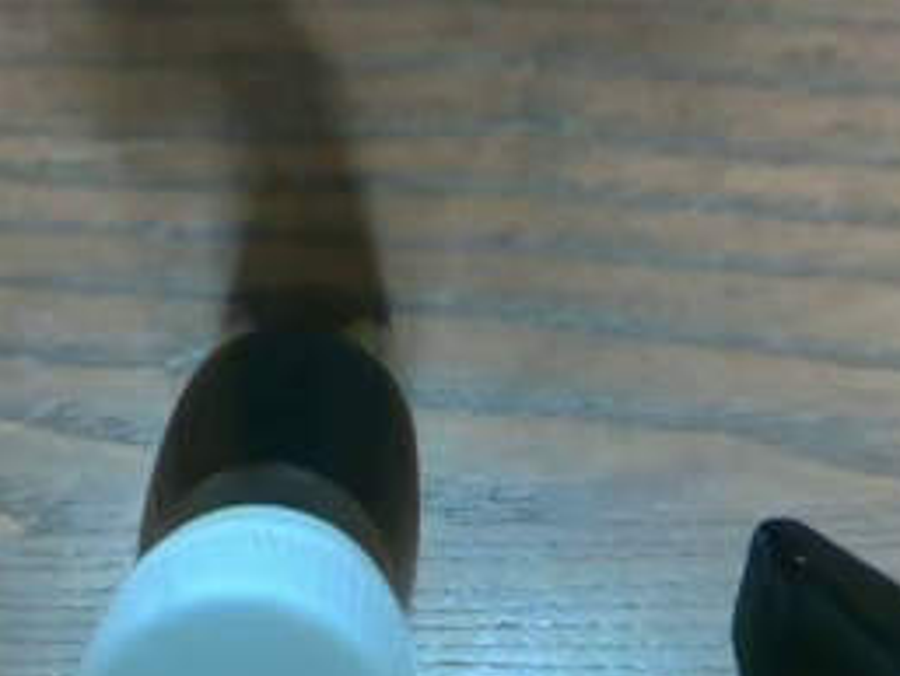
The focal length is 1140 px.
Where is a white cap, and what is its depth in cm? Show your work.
Position in the image: (250, 670)
Opposite edges: (89, 656), (411, 656)
Size in the image = 411 - 89 = 322 px
Actual size ≈ 2.7 cm
Distance from the camera = focal length * actual size / size in the image = 1140 * 2.7 / 322 = 9.6 cm
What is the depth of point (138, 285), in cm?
20.4
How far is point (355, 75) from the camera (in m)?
0.20
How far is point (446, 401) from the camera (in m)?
0.20
